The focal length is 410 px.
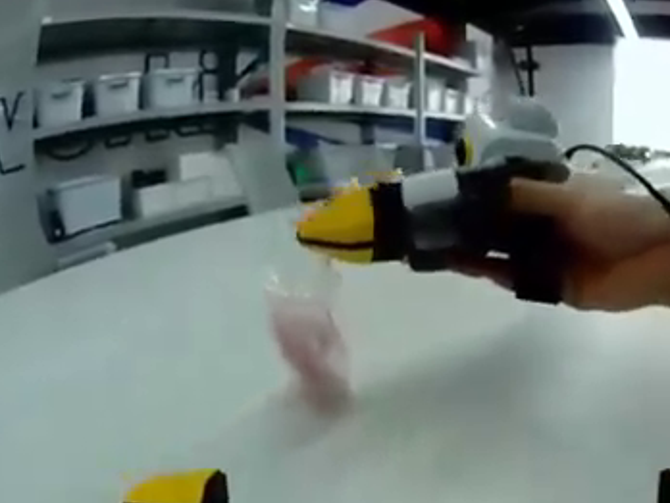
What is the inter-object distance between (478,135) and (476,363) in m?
0.17

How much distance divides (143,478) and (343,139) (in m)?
3.50

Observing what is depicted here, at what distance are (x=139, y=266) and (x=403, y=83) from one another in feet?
10.05

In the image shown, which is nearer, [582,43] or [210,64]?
[210,64]

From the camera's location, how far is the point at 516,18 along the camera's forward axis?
4.32 metres

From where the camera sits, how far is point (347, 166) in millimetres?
2832

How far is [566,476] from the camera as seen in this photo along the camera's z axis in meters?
0.16

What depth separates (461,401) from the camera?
0.793ft

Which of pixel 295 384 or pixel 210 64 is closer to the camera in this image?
pixel 295 384

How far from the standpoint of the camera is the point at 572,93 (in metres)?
4.42

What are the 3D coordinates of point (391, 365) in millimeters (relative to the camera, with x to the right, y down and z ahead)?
(42, 86, 299)

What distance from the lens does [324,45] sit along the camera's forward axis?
109.19 inches

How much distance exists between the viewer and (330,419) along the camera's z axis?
0.798ft

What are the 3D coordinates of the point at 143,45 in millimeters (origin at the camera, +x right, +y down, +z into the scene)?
(-1303, -1305, 2164)

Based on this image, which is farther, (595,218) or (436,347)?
(436,347)

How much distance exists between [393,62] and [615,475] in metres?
3.72

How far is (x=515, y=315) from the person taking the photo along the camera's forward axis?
0.36 m
